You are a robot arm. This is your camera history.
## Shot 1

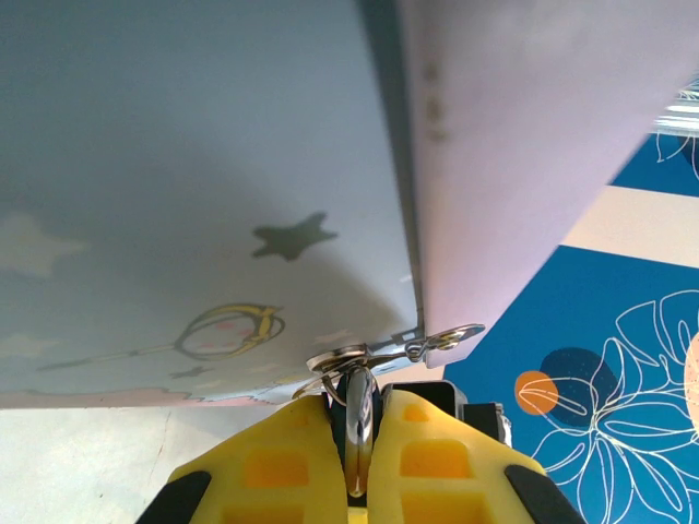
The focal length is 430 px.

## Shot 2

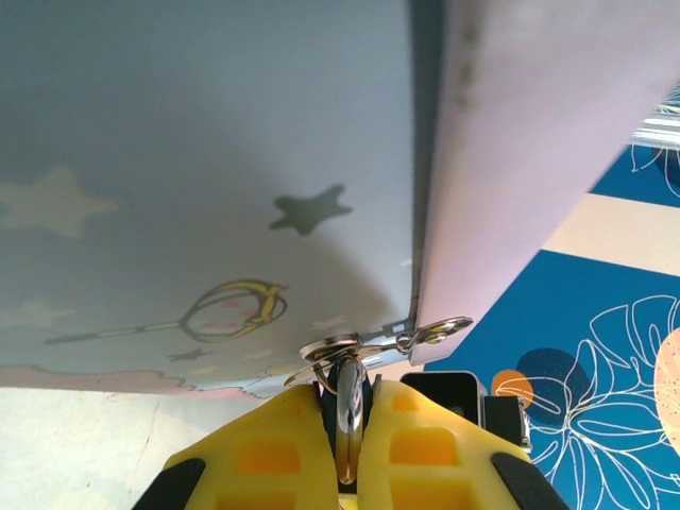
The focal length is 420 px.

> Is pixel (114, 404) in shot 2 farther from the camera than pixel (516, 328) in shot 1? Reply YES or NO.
NO
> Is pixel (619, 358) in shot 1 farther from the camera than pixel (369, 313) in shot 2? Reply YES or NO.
YES
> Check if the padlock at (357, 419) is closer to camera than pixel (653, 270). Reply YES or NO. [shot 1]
YES
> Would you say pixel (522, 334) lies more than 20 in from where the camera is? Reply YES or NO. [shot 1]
YES
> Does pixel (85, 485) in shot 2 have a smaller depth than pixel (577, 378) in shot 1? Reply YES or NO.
YES
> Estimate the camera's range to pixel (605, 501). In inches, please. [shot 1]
roughly 22.7 in
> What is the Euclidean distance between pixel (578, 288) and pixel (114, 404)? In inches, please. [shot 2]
roughly 26.4 in
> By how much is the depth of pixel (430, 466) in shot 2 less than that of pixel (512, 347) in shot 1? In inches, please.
23.2 in
